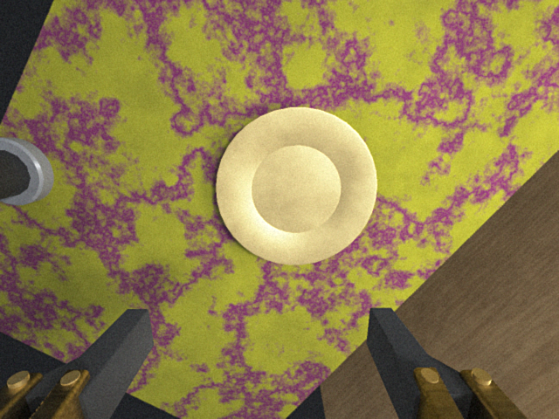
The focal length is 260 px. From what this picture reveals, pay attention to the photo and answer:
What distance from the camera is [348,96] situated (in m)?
0.343

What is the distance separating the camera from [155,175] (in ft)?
1.209

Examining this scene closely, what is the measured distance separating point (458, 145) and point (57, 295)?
65.0cm

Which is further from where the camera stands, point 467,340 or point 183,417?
point 467,340

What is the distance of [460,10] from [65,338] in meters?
0.754

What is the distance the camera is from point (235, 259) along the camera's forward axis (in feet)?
1.339

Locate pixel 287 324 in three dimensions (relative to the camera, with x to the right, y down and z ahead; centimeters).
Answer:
(1.4, 19.5, 44.5)

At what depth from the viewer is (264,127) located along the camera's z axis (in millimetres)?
340

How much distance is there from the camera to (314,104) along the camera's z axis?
13.58 inches

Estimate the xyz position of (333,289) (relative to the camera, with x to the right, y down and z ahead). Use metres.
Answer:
(0.087, 0.130, 0.426)

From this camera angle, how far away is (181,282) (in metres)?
0.418

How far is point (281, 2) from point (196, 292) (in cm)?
42.1

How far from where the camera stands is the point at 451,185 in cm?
38.0

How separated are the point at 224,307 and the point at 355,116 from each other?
356 millimetres

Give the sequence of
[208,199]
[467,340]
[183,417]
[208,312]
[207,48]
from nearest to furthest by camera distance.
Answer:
1. [207,48]
2. [208,199]
3. [208,312]
4. [183,417]
5. [467,340]

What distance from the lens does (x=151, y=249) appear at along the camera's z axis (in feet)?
1.315

